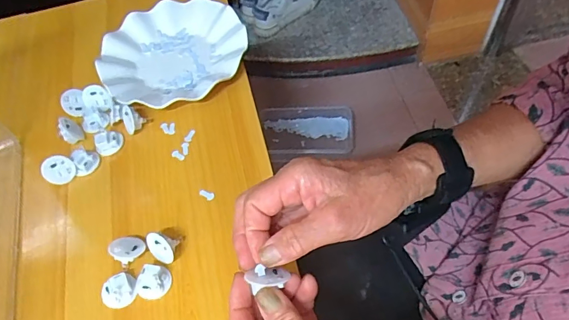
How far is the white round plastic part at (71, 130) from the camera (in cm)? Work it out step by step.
Endpoints: (71, 118), (71, 144)
True span ≈ 3.0 cm
Span in pixels = 144 - 118 = 26 px
Focal length ≈ 420 px
Distance = focal length * true span / span in pixels = 420 * 3.0 / 26 = 48.5 cm
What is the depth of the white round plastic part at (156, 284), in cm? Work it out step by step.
Endpoints: (135, 282), (172, 282)
True span ≈ 3.4 cm
Span in pixels = 172 - 135 = 37 px
Distance = focal length * true span / span in pixels = 420 * 3.4 / 37 = 38.6 cm
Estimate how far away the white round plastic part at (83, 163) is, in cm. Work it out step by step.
Endpoints: (70, 157), (100, 157)
True span ≈ 3.4 cm
Span in pixels = 100 - 70 = 30 px
Distance = focal length * true span / span in pixels = 420 * 3.4 / 30 = 47.6 cm
